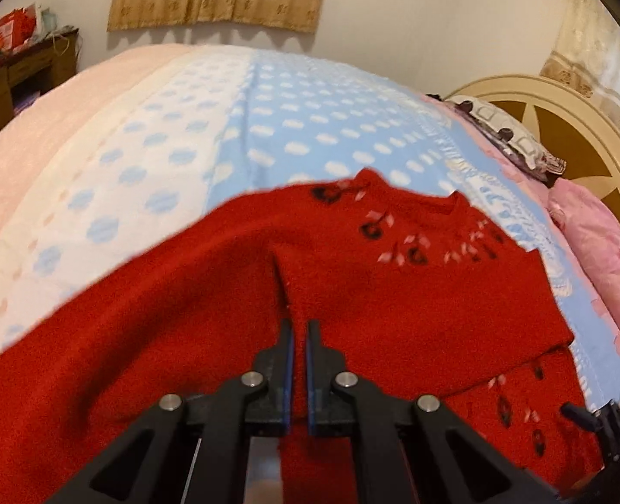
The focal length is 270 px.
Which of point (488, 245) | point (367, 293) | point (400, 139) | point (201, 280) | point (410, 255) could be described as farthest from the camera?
point (400, 139)

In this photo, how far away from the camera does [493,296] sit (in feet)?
0.726

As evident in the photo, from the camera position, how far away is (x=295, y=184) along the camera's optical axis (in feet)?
0.801

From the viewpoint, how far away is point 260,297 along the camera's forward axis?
150mm

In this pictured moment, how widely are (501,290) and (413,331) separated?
0.149 meters

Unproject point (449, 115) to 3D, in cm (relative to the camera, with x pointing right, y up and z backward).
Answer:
(55.9, 54.6, -84.2)

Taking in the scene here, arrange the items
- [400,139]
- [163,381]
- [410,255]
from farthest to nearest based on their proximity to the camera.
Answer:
[400,139] → [410,255] → [163,381]

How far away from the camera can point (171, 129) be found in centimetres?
27.6

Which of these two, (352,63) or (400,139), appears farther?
(352,63)

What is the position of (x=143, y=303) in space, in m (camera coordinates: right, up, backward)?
(-0.084, -0.026, -0.113)

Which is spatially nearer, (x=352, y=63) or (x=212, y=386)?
(x=212, y=386)

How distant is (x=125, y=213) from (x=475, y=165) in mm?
642

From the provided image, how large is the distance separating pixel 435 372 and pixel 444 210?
20.9 cm

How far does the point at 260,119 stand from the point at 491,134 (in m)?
1.043

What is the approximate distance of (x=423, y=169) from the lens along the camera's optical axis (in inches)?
14.39

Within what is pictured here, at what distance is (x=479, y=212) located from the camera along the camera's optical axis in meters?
0.319

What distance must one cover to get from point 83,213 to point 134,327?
147 mm

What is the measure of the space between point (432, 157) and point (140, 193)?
447mm

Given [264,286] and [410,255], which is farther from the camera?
[410,255]

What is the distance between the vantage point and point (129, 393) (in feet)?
0.296

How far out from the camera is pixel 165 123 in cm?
28.2

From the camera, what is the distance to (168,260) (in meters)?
0.148

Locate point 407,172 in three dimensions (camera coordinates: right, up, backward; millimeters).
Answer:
(138, 113, -344)
